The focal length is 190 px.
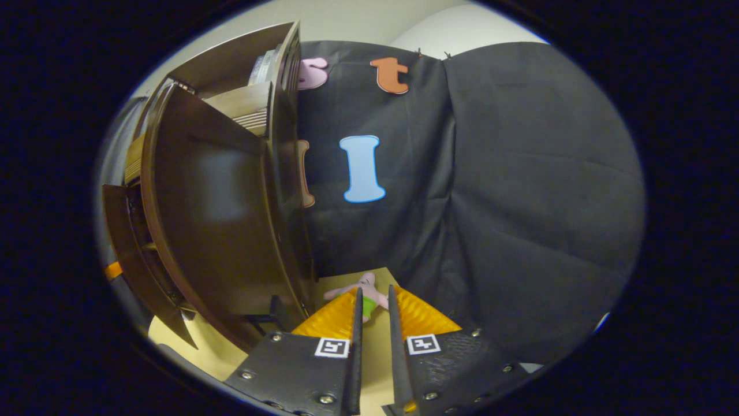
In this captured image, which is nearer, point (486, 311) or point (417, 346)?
point (417, 346)

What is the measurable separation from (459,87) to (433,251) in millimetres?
1048

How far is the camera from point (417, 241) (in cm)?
94.5

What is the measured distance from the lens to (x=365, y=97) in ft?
2.195

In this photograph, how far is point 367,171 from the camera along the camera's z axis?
0.748 m

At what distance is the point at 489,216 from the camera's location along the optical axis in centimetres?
69.0

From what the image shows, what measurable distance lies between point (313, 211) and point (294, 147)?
0.306m

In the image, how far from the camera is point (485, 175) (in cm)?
67.8

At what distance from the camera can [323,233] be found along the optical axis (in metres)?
0.758

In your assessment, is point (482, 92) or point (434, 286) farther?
point (434, 286)

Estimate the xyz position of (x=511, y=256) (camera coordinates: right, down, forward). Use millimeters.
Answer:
(581, 206, 578)

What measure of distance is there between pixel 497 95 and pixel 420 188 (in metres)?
0.641

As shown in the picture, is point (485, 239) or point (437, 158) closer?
point (485, 239)

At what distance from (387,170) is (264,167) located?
56.9 cm

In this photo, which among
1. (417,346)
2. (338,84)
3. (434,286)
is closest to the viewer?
(417,346)

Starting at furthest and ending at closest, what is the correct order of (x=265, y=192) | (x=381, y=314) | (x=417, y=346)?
1. (x=381, y=314)
2. (x=265, y=192)
3. (x=417, y=346)

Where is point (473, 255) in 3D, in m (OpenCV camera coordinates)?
(0.512, 0.240, 0.800)

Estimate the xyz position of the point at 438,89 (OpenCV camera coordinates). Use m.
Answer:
(0.361, -0.744, 0.727)

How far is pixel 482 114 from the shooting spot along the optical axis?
23.68 inches

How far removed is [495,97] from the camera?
1.642 feet

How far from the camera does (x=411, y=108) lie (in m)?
0.742

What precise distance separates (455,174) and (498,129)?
0.364 m

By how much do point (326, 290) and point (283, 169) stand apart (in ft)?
1.791
